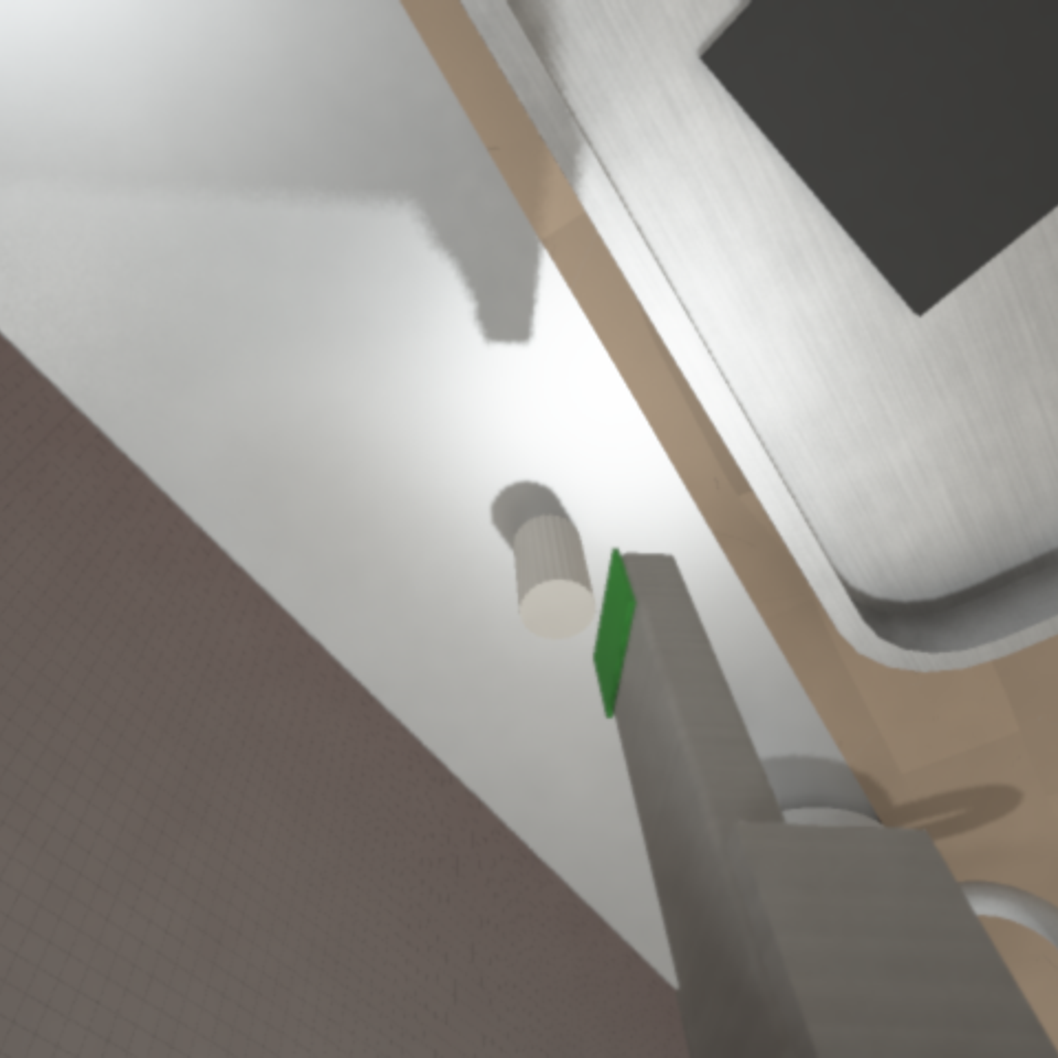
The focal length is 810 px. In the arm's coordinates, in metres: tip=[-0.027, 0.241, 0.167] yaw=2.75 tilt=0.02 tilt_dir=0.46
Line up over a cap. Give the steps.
Cap: pixel (552, 578)
Where the gripper would land: (336, 406)
Offset right in the picture ~ 0.054 m
Offset up in the picture ~ -0.029 m
Picture right, in the arm's axes = (cos(yaw), sin(yaw)) = (cos(2.75), sin(2.75)) = (-0.924, 0.382)
Picture up, in the arm's axes = (-sin(yaw), cos(yaw)) = (-0.382, -0.924)
Move = offset right * picture right + offset up * picture up = 0.054 * (-0.924, 0.382) + (-0.029) * (-0.382, -0.924) = (-0.039, 0.047) m
New position = tip + move = (-0.027, 0.241) + (-0.039, 0.047) = (-0.066, 0.288) m
Length of the move = sqrt((-0.039)**2 + 0.047**2) = 0.061 m
Lined up already (within 0.02 m)? 0.061 >= 0.02, so no
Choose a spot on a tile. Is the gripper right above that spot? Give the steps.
Tile: pixel (935, 117)
Where the gripper would land: (336, 406)
Offset right in the picture ~ 0.119 m
Offset up in the picture ~ 0.069 m
Picture right, in the arm's axes = (cos(yaw), sin(yaw)) = (cos(2.75), sin(2.75)) = (-0.924, 0.382)
Picture up, in the arm's axes = (-sin(yaw), cos(yaw)) = (-0.382, -0.924)
Move = offset right * picture right + offset up * picture up = 0.119 * (-0.924, 0.382) + 0.069 * (-0.382, -0.924) = (-0.136, -0.018) m
New position = tip + move = (-0.027, 0.241) + (-0.136, -0.018) = (-0.163, 0.223) m
Length of the move = sqrt((-0.136)**2 + (-0.018)**2) = 0.137 m
Lined up (within 0.02 m)? 0.137 >= 0.02, so no
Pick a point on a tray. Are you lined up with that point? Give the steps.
Tray: pixel (843, 384)
Where the gripper would land: (336, 406)
Offset right in the picture ~ 0.119 m
Offset up in the picture ~ 0.012 m
Picture right, in the arm's axes = (cos(yaw), sin(yaw)) = (cos(2.75), sin(2.75)) = (-0.924, 0.382)
Picture up, in the arm's axes = (-sin(yaw), cos(yaw)) = (-0.382, -0.924)
Move = offset right * picture right + offset up * picture up = 0.119 * (-0.924, 0.382) + 0.012 * (-0.382, -0.924) = (-0.115, 0.034) m
New position = tip + move = (-0.027, 0.241) + (-0.115, 0.034) = (-0.142, 0.275) m
Length of the move = sqrt((-0.115)**2 + 0.034**2) = 0.120 m
Lined up (within 0.02 m)? 0.120 >= 0.02, so no
